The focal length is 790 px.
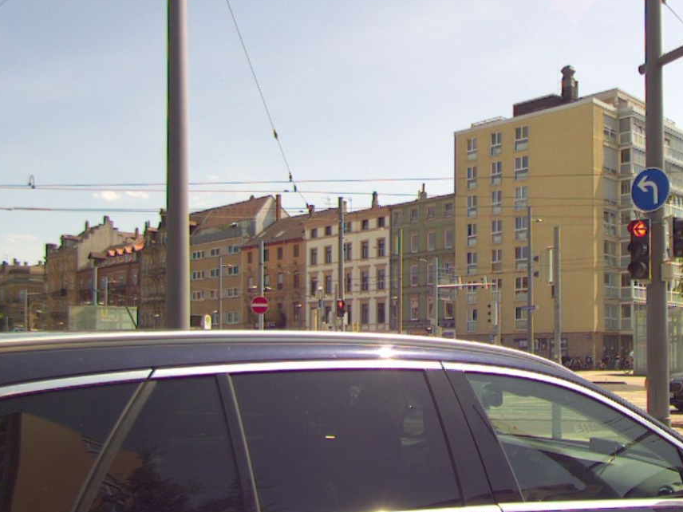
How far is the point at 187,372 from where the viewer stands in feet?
6.37

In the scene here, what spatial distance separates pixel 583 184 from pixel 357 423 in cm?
6845

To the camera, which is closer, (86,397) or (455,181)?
(86,397)

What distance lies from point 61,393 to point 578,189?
7006cm

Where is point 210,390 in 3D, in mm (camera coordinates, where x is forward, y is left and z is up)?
(1997, 329, -328)

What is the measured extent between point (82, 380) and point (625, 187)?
10.4m

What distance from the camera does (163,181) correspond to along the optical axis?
9.47m

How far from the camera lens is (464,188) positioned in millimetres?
77850

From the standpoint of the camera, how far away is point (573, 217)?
6836 cm

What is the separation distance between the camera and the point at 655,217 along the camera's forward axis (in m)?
72.9

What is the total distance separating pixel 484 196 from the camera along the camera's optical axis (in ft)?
249

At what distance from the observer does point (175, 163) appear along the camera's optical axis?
372 inches

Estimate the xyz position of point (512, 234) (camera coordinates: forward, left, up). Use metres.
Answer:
(73.23, -16.15, 1.93)

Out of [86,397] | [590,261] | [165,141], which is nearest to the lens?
[86,397]

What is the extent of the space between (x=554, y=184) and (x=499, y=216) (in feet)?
21.0

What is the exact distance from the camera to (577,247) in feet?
222

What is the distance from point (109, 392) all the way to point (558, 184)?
233 feet

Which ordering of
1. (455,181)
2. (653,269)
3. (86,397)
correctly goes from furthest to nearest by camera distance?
(455,181) > (653,269) > (86,397)

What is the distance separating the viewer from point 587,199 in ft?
221

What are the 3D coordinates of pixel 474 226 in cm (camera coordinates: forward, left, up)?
(7652, -1305, 276)

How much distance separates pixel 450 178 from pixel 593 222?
1659 centimetres

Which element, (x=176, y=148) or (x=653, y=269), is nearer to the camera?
(x=176, y=148)

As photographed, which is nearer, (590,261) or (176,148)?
(176,148)
